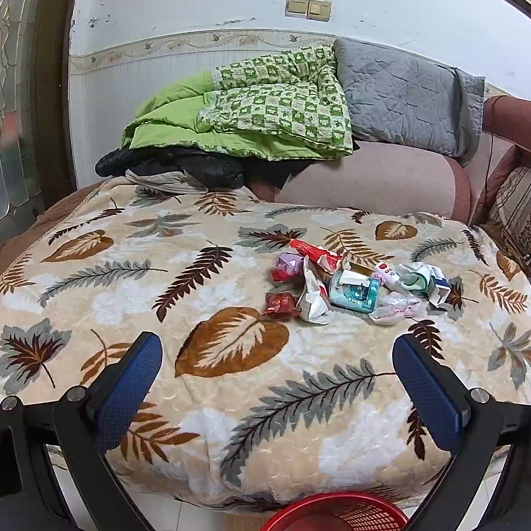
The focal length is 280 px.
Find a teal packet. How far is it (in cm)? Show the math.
Location: (352, 297)
Edges: (348, 309), (358, 272)
Apparent size = √((358 - 348)² + (309 - 272)²) = 38 px
Actual size ≈ 6.2 cm
Depth = focal length · actual size / apparent size = 280 · 6.2 / 38 = 45.7 cm
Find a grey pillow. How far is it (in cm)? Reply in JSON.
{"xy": [405, 95], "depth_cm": 78.4}
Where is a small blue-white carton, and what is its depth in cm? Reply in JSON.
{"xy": [440, 288], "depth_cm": 44.6}
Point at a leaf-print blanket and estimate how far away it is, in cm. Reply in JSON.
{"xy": [146, 295], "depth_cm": 39.6}
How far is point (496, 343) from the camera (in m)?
0.355
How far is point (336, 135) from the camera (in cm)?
73.2
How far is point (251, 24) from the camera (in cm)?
79.8
